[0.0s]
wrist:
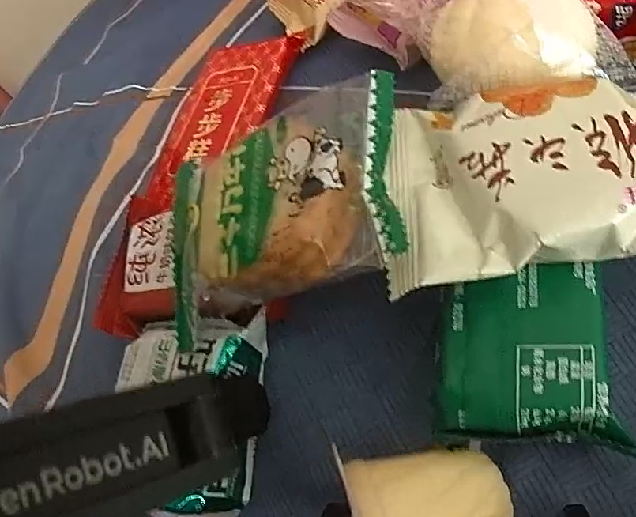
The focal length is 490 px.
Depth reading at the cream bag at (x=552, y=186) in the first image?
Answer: ~100 millimetres
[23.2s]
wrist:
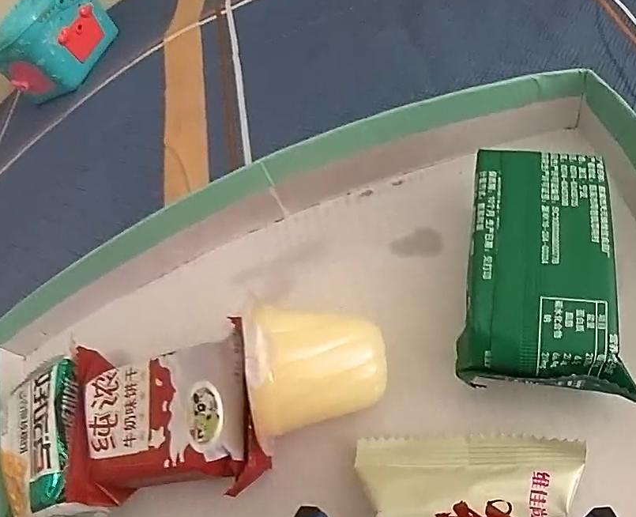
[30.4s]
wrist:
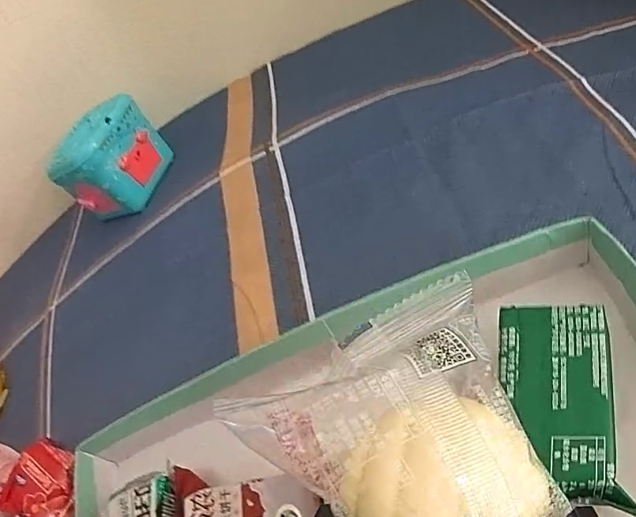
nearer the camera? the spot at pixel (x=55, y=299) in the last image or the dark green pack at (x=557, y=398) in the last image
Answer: The dark green pack at (x=557, y=398) in the last image
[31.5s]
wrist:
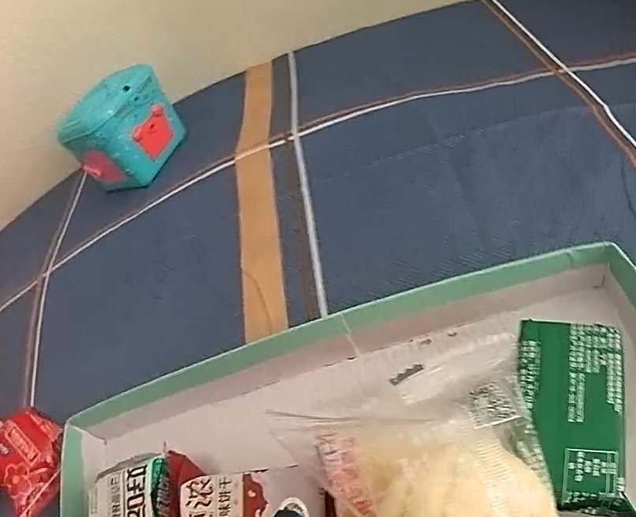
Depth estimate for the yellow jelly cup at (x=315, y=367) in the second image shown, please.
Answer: ~126 millimetres
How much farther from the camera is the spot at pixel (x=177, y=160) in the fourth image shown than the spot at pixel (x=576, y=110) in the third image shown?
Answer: 148 millimetres
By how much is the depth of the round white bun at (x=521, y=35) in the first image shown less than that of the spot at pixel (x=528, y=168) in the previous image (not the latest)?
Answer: 113 millimetres
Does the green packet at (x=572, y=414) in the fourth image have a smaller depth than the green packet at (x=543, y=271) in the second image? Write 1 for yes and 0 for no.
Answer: 0
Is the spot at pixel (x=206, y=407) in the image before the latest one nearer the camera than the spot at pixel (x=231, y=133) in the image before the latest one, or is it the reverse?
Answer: The spot at pixel (x=206, y=407) in the image before the latest one
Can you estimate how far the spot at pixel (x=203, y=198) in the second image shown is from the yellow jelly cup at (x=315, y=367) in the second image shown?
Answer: ~86 millimetres
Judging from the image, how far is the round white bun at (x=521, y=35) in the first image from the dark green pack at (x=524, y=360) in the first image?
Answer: ~98 millimetres
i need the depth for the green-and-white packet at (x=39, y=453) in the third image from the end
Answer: ~154 millimetres
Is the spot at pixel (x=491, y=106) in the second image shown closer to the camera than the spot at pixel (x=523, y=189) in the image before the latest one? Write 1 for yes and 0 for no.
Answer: 1
